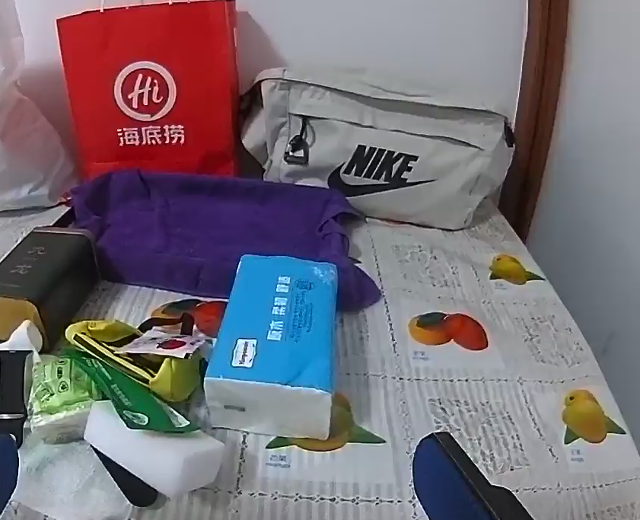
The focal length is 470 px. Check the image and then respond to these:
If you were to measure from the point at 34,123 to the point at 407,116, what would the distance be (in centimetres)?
50.8

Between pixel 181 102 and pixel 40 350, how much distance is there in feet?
1.240

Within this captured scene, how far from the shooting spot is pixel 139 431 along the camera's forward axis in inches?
10.37

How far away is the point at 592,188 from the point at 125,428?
69.9 cm

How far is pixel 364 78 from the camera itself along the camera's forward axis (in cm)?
60.4

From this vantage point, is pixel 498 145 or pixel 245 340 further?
pixel 498 145

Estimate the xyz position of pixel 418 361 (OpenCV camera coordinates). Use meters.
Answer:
(0.092, 0.089, 0.413)

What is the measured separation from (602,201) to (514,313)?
11.34 inches

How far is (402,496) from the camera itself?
0.967 feet

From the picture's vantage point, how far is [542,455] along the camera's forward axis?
1.079ft

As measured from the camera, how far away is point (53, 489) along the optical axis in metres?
0.255

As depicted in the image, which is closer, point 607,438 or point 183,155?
point 607,438

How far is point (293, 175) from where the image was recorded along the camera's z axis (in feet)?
2.032

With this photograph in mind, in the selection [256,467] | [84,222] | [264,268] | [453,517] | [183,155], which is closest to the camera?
[453,517]

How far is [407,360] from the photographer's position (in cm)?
41.3

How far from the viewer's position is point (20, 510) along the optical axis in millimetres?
235

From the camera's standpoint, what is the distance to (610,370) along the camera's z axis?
579 mm

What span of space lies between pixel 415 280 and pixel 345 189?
0.535 feet

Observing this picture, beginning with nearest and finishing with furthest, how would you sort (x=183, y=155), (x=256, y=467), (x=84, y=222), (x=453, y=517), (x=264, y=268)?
1. (x=453, y=517)
2. (x=256, y=467)
3. (x=264, y=268)
4. (x=84, y=222)
5. (x=183, y=155)

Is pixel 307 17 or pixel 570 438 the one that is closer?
pixel 570 438

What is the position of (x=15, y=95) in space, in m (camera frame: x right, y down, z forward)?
(-0.395, -0.235, 0.508)

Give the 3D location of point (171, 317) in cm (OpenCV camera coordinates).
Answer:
(-14.1, 5.4, 43.0)

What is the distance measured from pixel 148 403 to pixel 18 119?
1.544 feet
